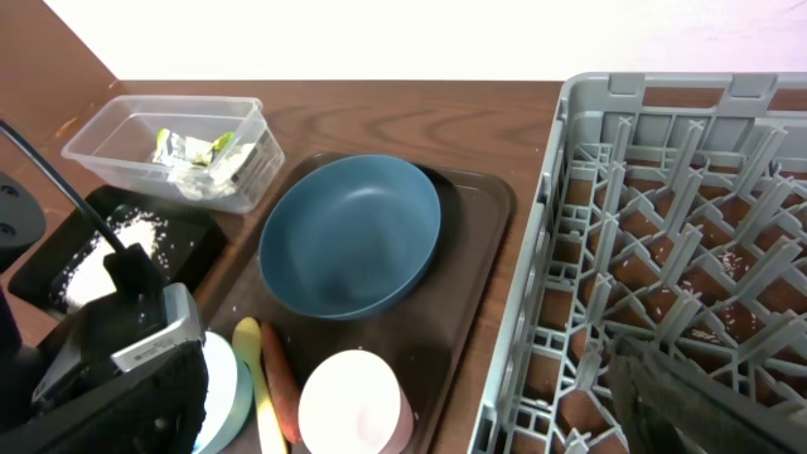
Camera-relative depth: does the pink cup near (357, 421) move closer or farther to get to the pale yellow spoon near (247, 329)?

Farther

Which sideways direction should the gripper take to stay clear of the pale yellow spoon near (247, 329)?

Right

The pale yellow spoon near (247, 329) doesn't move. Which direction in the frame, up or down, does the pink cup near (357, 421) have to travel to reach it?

Up

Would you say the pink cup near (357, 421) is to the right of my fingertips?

No

